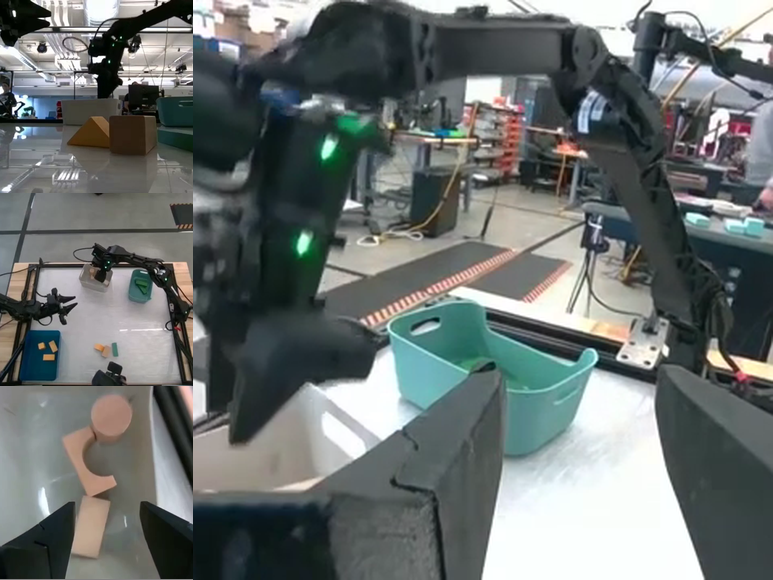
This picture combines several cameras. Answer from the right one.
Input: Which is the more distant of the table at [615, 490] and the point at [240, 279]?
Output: The table at [615, 490].
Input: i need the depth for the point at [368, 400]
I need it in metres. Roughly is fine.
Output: ~0.56 m.
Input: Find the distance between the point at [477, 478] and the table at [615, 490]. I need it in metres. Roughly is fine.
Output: ~0.43 m.
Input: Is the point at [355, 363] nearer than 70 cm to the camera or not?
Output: Yes.
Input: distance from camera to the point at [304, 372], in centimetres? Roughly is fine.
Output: ~29 cm.
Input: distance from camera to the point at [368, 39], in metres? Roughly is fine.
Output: ~0.30 m.
